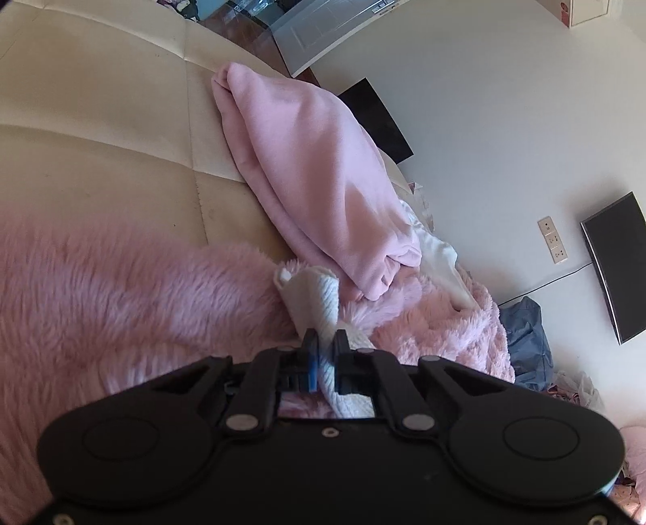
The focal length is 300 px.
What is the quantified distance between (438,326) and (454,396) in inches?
11.16

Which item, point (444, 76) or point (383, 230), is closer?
point (383, 230)

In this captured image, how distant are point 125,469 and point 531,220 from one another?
6.115ft

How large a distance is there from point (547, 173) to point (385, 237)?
5.778 feet

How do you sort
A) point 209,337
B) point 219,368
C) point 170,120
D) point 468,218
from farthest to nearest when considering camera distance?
1. point 468,218
2. point 170,120
3. point 209,337
4. point 219,368

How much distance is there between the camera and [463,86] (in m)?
1.583

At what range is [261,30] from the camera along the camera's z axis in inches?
87.84

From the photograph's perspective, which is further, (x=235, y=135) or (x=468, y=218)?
(x=468, y=218)

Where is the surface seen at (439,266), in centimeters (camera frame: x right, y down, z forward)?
(22.0, 0.8, 59.5)

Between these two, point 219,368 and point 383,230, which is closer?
point 219,368

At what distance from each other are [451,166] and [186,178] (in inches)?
69.82

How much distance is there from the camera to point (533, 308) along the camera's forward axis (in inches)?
49.74

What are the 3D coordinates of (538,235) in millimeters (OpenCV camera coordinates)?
(1181, -154, 1430)

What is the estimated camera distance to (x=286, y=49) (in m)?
2.129

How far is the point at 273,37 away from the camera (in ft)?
7.427

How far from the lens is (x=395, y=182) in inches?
31.40

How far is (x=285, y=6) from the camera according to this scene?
7.742 ft

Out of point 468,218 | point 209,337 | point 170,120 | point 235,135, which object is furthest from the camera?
point 468,218

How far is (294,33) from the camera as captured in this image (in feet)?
6.876

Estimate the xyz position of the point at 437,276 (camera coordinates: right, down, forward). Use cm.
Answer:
(19.8, 2.7, 54.4)

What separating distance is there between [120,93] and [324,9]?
273.1 cm

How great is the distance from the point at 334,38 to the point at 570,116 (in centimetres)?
176.6

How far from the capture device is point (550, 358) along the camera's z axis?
1224mm
